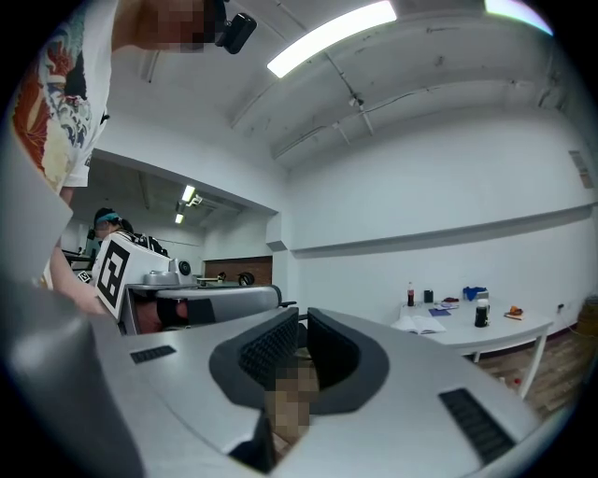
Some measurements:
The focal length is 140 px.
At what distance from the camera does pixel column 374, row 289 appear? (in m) 1.59 m
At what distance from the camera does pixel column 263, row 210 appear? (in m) 2.41 m
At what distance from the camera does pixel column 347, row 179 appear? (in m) 1.91 m
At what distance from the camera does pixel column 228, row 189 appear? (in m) 1.78 m
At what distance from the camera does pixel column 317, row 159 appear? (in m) 2.35 m
